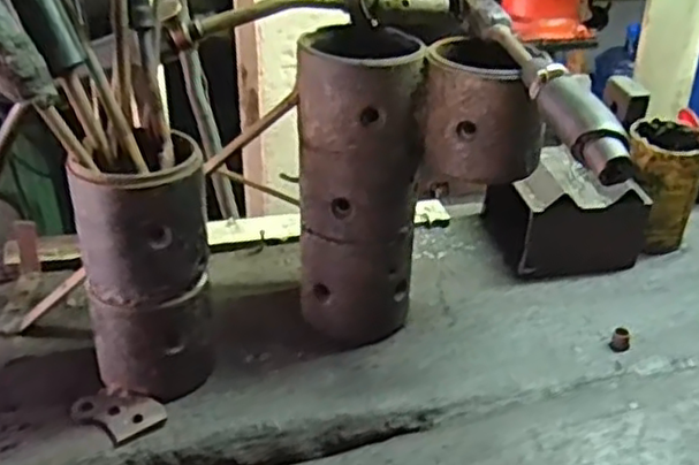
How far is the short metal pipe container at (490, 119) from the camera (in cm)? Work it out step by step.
Opposite edges: (480, 39), (480, 185)
Physical size ≈ 10.5 cm
Size in pixels = 185 − 39 = 146 px
Focal length ≈ 780 px
Distance from the camera = focal length × physical size ÷ size in pixels = 780 × 10.5 ÷ 146 = 56.1 cm
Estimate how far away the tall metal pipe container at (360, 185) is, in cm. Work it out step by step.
Opposite edges: (351, 23), (351, 347)
Physical size ≈ 24.9 cm
Size in pixels = 347 − 23 = 324 px
Distance from the camera = focal length × physical size ÷ size in pixels = 780 × 24.9 ÷ 324 = 59.9 cm
